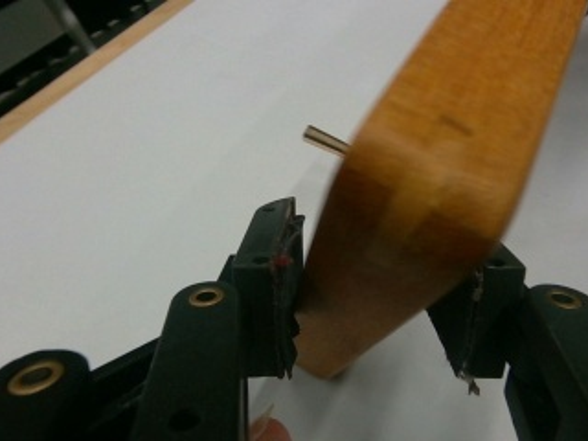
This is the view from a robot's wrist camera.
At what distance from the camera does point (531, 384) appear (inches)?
2.5 in.

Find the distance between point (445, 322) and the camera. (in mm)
83 mm.

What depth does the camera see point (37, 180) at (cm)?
27.4 cm.

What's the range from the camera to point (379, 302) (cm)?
7.7 cm.

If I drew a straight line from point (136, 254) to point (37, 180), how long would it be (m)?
0.118 m.

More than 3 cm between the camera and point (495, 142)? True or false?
True.

